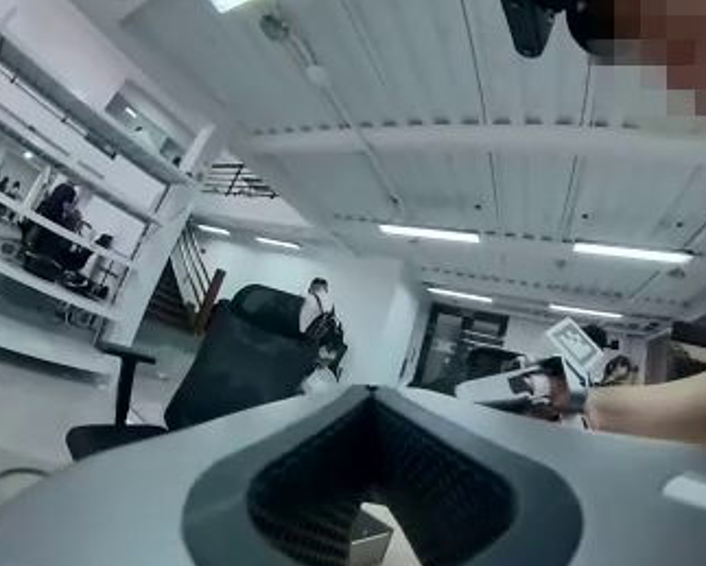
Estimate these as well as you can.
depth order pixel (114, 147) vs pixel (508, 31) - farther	Pixel (114, 147).
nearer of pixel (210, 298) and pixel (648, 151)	Pixel (648, 151).
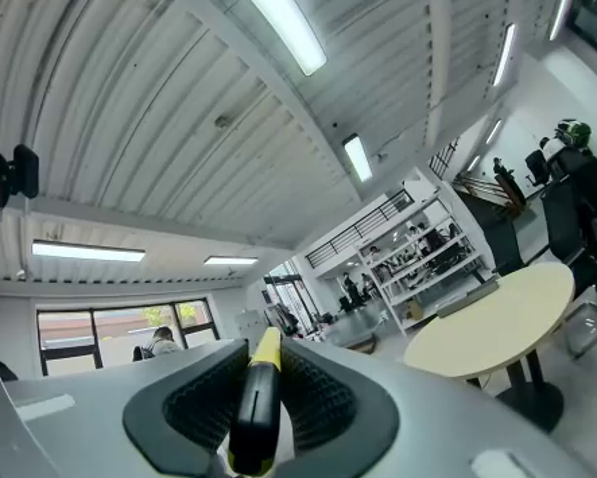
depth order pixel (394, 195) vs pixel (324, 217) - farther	Pixel (394, 195).
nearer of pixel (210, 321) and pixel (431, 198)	Pixel (431, 198).
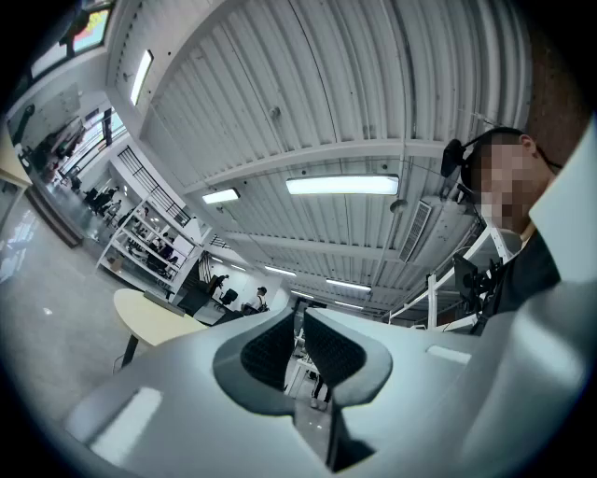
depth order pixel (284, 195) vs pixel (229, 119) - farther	Pixel (284, 195).
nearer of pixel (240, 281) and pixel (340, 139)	Pixel (340, 139).
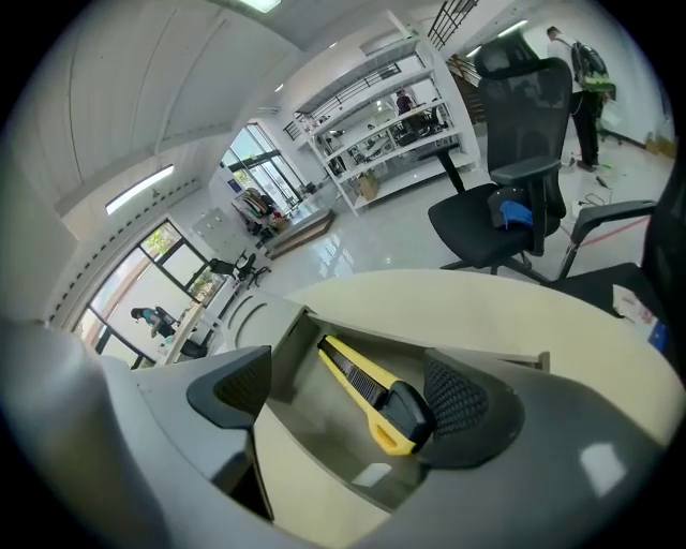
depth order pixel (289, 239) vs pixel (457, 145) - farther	Pixel (289, 239).
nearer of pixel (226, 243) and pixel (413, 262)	Pixel (413, 262).
